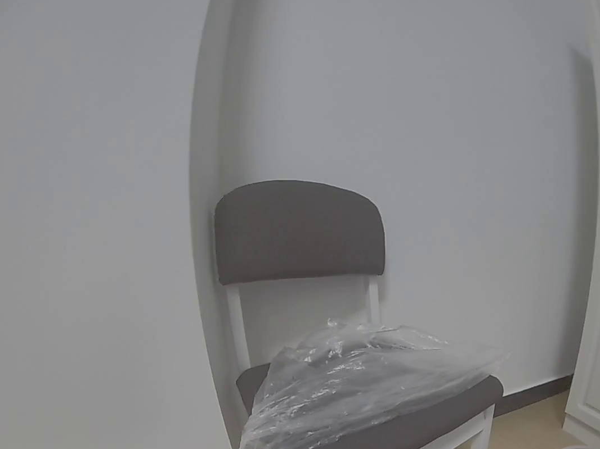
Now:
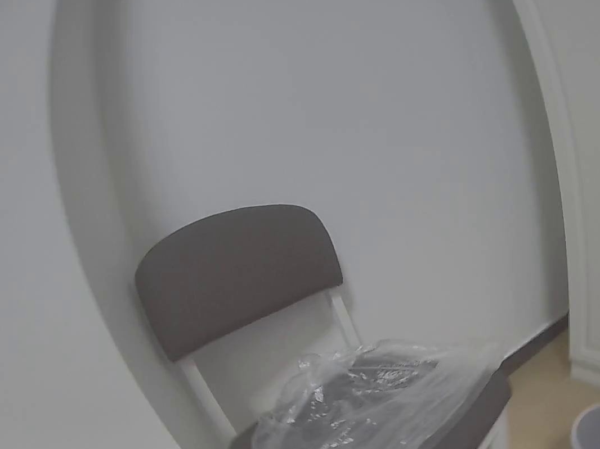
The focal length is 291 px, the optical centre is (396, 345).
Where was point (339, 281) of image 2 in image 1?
[380, 271]
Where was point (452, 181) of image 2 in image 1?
[501, 219]
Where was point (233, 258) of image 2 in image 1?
[302, 219]
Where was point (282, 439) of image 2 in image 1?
[297, 368]
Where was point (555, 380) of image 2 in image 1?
[546, 428]
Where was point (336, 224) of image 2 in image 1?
[392, 223]
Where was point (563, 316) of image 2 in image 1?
[569, 374]
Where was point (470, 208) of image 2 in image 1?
[511, 247]
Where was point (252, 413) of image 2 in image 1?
[266, 360]
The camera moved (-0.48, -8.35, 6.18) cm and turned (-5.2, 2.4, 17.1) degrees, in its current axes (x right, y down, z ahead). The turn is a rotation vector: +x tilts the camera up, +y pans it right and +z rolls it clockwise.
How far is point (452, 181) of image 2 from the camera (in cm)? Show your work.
In image 1: (501, 219)
Lens distortion: too large to triangulate
Estimated depth ≈ 78.0 cm
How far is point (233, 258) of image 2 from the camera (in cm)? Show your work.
In image 1: (302, 219)
Lens distortion: too large to triangulate
Estimated depth ≈ 45.7 cm
